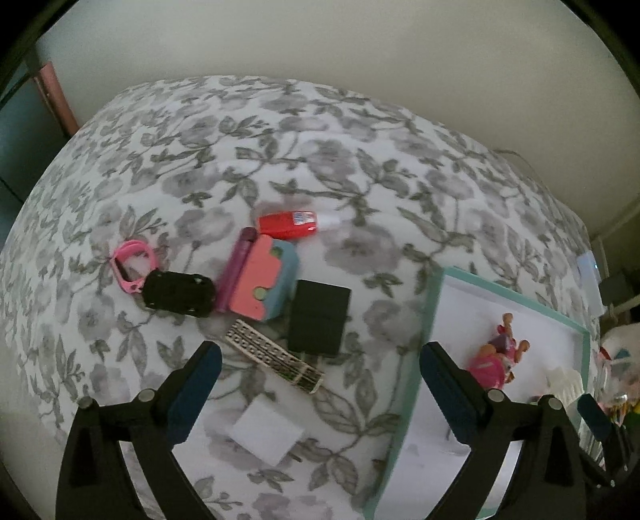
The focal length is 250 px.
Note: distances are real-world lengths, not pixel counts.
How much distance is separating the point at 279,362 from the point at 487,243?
0.26 meters

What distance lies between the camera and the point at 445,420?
0.17m

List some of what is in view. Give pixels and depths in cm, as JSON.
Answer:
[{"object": "red tube", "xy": [288, 225], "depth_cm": 21.4}, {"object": "black box", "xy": [319, 317], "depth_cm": 17.5}, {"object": "studded strip", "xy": [276, 362], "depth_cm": 17.5}, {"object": "white square block", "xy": [269, 431], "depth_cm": 14.5}, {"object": "floral bedspread", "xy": [279, 140], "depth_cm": 28.0}]

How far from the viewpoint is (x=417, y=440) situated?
0.540 ft

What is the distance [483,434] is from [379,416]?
0.14 metres

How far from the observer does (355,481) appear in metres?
0.15

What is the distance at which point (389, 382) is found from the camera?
186 mm

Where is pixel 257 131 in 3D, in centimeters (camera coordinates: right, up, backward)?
(-8.4, 19.5, -28.8)

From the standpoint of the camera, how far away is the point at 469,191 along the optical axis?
0.27 metres

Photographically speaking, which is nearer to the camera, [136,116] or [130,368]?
[130,368]

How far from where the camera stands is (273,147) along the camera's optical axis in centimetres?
27.5

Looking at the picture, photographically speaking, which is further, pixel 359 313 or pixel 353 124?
pixel 353 124

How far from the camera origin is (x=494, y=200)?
0.885ft

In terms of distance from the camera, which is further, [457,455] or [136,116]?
[136,116]

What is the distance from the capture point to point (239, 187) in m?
0.25

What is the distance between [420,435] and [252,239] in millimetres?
229

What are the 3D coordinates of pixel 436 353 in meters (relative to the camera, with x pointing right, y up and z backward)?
(0.050, -0.034, -0.093)

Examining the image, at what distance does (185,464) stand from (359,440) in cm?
15.8
